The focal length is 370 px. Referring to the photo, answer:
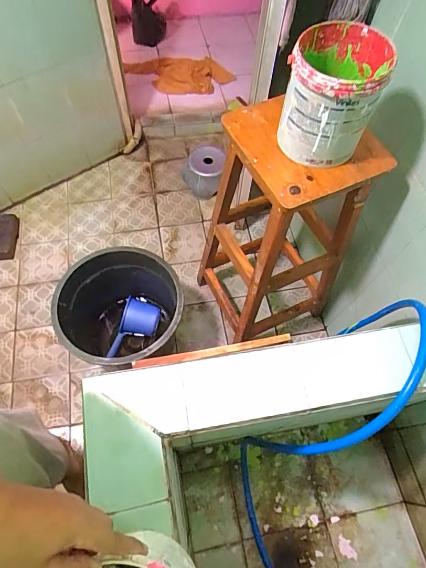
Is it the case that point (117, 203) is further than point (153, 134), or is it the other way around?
point (153, 134)

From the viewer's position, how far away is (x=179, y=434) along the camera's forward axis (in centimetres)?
58.7

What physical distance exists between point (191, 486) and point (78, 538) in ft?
2.898

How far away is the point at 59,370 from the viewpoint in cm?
139.0

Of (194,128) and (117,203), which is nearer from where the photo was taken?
(117,203)

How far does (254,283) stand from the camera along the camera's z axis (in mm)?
1038

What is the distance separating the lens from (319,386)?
630mm

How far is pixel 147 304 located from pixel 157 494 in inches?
35.65

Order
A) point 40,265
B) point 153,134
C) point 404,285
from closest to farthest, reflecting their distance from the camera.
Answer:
point 404,285, point 40,265, point 153,134

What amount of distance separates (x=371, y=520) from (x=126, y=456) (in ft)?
3.154

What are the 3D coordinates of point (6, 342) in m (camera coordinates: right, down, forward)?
(-0.820, 0.232, 1.452)

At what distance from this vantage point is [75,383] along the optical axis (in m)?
1.375

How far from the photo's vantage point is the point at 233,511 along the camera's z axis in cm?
108.8

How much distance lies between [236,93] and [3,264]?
170.7cm

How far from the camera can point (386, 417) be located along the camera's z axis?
640 millimetres

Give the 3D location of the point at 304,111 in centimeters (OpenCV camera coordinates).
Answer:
(17.2, -32.7, 69.2)

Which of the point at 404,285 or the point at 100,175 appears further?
the point at 100,175

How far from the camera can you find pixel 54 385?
1.369 m

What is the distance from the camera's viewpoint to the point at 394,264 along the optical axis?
1073mm

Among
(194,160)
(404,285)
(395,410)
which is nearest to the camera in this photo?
(395,410)

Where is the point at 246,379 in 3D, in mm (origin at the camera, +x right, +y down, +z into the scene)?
(57, 164, 628)

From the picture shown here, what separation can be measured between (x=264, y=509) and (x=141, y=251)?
884 mm

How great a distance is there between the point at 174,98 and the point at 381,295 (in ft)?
6.010
